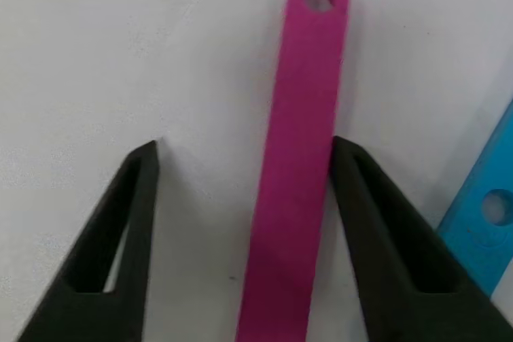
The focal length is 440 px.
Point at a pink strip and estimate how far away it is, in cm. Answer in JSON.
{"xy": [289, 207], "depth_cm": 11.7}
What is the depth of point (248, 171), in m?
0.125
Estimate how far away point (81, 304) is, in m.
0.087
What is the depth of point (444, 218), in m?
0.120
